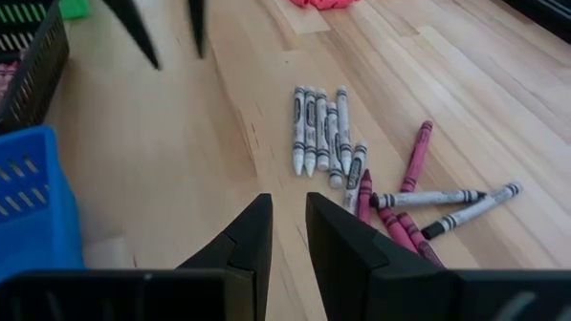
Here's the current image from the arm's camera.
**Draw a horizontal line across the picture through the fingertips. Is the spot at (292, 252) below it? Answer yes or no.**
yes

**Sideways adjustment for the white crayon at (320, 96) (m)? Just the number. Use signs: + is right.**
+0.04

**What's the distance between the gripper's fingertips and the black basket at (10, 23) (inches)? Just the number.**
12

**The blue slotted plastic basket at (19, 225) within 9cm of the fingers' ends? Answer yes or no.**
no

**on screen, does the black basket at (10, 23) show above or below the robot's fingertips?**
above

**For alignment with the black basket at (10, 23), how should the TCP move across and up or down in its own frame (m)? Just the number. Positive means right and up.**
-0.23, +0.07

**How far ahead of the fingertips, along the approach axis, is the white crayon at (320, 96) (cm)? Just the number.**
17

